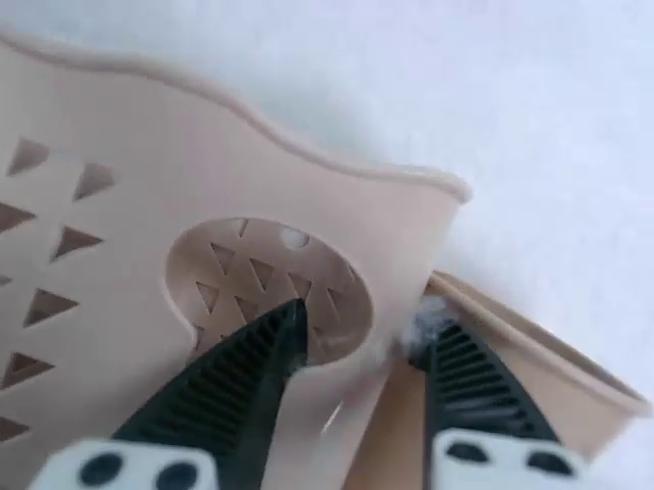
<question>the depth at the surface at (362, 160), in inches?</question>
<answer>6.7 inches</answer>
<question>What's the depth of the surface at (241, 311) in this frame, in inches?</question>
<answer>5.5 inches</answer>
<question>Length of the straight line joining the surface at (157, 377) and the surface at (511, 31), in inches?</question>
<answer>6.6 inches</answer>
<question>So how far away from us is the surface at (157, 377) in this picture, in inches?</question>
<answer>5.1 inches</answer>
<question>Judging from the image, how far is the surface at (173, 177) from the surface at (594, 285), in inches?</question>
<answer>6.0 inches</answer>
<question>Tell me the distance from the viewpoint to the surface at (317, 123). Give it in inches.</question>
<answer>6.6 inches</answer>
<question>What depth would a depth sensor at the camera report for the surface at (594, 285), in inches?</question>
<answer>6.8 inches</answer>
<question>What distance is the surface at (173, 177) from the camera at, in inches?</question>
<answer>4.6 inches</answer>
